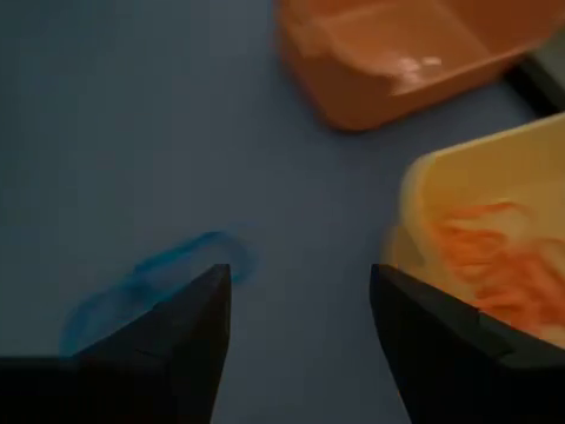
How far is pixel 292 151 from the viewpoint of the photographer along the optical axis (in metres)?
0.284

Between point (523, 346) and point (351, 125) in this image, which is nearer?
point (523, 346)

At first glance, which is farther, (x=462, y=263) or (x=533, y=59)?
(x=533, y=59)

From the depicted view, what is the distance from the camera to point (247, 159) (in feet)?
0.906

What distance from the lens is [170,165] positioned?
267 millimetres

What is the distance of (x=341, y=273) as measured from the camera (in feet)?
0.813

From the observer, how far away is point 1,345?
206 mm

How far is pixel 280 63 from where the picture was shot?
319 mm

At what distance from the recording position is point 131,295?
225mm

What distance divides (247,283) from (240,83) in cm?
16.3

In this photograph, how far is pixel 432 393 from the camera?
0.075 meters

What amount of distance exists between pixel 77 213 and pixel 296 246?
14.5 cm

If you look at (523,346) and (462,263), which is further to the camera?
(462,263)

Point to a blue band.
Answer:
(172, 259)

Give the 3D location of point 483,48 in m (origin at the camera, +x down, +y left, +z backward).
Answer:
(-0.146, -0.179, -0.346)

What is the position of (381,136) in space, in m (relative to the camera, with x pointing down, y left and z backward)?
(-0.059, -0.077, -0.299)

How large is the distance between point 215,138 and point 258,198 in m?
0.058

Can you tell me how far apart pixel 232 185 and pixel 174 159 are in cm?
4.6
